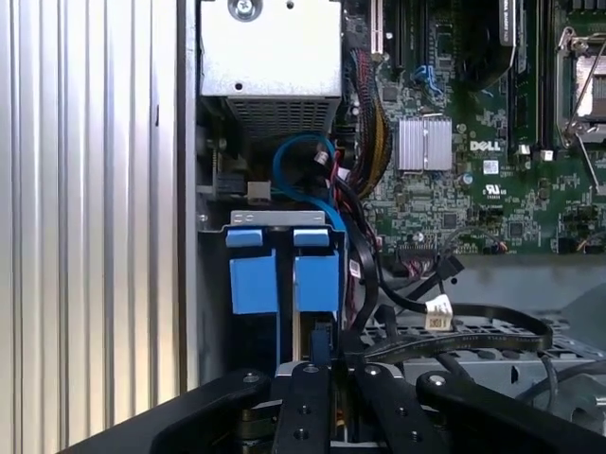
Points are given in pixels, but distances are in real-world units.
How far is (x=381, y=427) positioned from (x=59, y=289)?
0.333 m

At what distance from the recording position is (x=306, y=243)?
0.566 feet

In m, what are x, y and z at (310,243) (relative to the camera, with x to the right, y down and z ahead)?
(0.003, 0.006, 0.173)

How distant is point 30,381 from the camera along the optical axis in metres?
0.325

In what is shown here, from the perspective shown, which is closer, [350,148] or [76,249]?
[350,148]

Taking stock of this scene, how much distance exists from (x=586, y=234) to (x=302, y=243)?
282mm

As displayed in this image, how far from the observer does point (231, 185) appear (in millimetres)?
189

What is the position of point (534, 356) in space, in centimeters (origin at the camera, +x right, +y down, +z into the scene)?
(15.2, 8.2, 24.4)

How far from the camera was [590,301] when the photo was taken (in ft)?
0.870

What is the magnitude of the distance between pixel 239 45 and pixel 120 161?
211 mm

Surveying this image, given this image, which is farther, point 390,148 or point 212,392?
point 390,148

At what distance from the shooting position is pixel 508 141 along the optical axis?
12.27 inches

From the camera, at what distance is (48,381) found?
325mm

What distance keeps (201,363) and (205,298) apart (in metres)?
0.033

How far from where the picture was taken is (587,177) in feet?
1.034

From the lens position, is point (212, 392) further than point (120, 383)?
No

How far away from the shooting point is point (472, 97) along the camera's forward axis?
31.1 centimetres

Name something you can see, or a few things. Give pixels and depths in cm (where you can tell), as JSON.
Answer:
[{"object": "blue looped cable", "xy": [278, 168]}, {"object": "small blue wire connector", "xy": [320, 340]}, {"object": "green motherboard", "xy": [473, 171], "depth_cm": 31.4}, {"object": "disk", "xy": [318, 274], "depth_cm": 17.6}]
